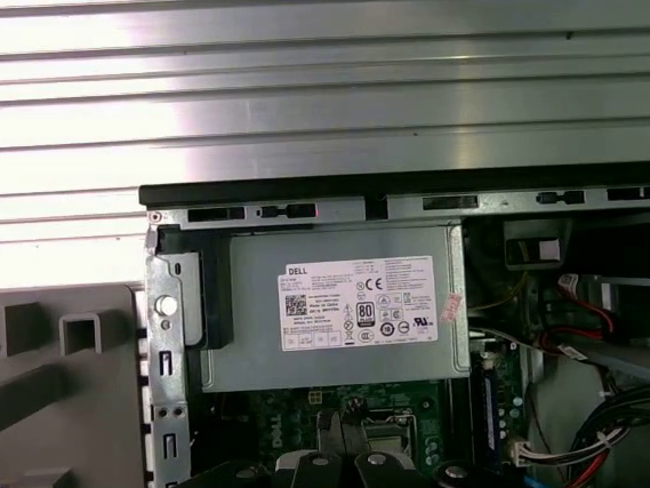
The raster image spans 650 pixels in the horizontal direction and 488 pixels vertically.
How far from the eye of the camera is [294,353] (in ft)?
0.72

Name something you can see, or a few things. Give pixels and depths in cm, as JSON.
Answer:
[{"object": "power supply", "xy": [336, 304], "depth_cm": 22.3}]

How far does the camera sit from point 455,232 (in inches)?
8.93

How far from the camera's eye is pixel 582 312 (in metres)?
0.35

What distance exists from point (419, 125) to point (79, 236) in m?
0.30

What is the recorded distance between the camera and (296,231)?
22.3 centimetres

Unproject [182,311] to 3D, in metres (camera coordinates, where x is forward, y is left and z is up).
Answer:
(0.207, 0.066, -0.031)

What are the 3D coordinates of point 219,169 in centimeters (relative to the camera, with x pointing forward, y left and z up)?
(38.1, 8.9, 6.3)

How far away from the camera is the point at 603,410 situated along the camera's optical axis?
32.1 centimetres

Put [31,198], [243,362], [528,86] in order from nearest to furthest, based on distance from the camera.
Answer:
[243,362] → [31,198] → [528,86]

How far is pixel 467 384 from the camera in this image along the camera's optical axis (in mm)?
358

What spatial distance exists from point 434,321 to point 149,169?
0.27m

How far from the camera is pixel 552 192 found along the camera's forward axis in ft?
0.72

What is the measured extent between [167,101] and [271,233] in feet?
0.74

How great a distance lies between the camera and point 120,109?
1.245 ft

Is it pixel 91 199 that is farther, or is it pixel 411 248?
pixel 91 199

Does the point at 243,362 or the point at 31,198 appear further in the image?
the point at 31,198

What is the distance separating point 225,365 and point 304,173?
207 millimetres
